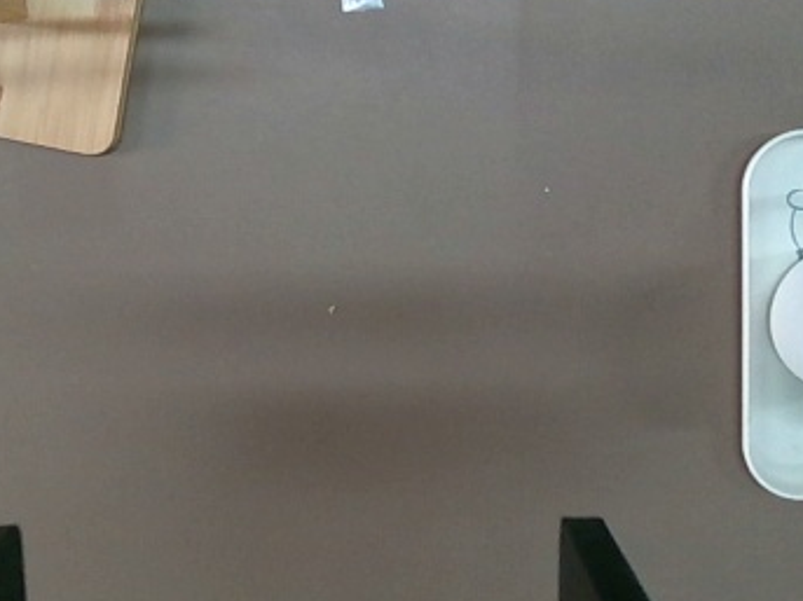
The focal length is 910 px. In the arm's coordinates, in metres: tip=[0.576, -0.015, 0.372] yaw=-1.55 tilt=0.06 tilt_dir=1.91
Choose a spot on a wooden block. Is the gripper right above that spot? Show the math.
Wooden block: pixel (43, 83)
Going straight down, the gripper lands at: (375, 235)
Gap right in the image ~ -0.194 m
Gap up in the image ~ 0.094 m
Image right, in the arm's axes = (cos(yaw), sin(yaw)) = (cos(-1.55), sin(-1.55)) = (0.021, -1.000)
Image up, in the arm's axes = (-sin(yaw), cos(yaw)) = (1.000, 0.021)
Move = gap right * image right + gap up * image up = -0.194 * (0.021, -1.000) + 0.094 * (1.000, 0.021) = (0.090, 0.196) m
Target = tip + move = (0.576, -0.015) + (0.090, 0.196) = (0.666, 0.181) m
Length of the move = sqrt(0.090**2 + 0.196**2) = 0.216 m
Lined up (within 0.02 m)? 0.216 >= 0.02, so no
